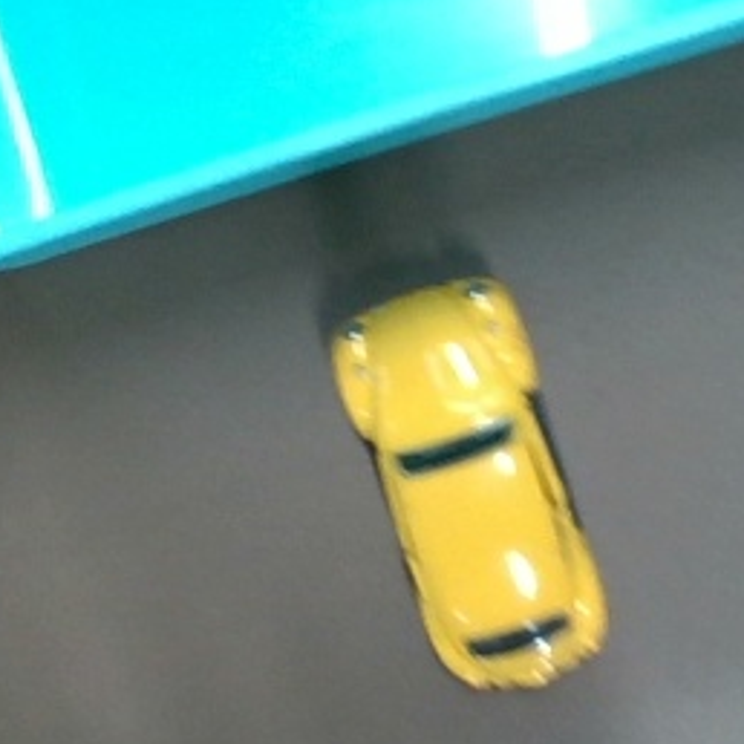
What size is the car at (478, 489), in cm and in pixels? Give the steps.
True size ~ 10.1 cm
Edge pixels: (406, 290), (549, 683)
Apparent size = sqrt((549 - 406)**2 + (683 - 290)**2) = 418 px
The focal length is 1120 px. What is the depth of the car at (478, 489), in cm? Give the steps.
Depth = focal length * true size / apparent size = 1120 * 10.1 / 418 = 27.1 cm
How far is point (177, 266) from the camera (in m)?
0.29
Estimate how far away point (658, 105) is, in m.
0.28
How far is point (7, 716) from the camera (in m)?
0.33
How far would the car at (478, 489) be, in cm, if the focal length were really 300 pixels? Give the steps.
Depth = focal length * true size / apparent size = 300 * 10.1 / 418 = 7.2 cm
